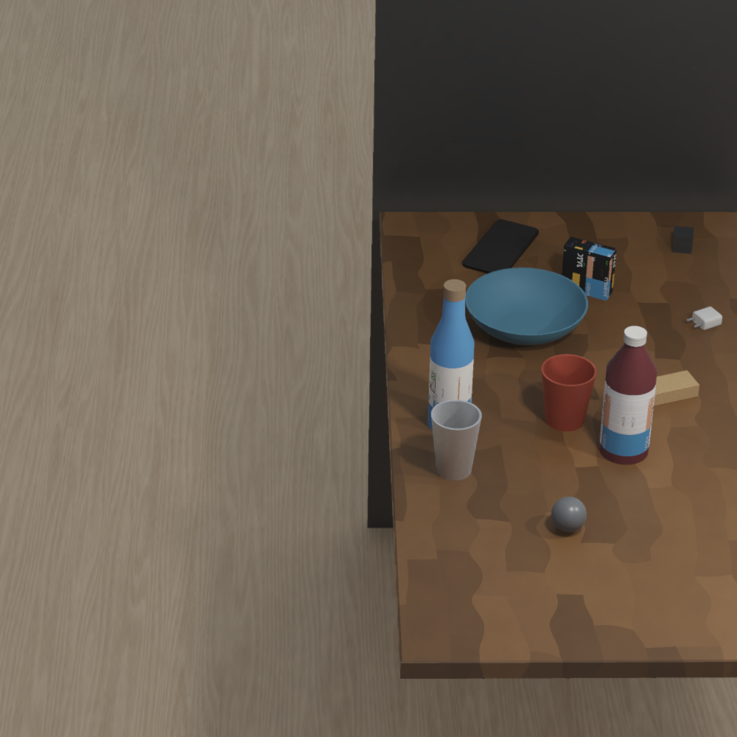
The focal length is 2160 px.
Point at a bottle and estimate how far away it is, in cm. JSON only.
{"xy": [629, 401], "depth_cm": 290.8}
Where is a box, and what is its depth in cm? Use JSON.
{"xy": [675, 388], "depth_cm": 308.2}
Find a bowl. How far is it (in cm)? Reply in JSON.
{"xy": [526, 305], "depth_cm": 328.0}
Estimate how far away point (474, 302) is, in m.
3.24
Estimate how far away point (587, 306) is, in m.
3.20
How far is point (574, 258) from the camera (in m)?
3.29
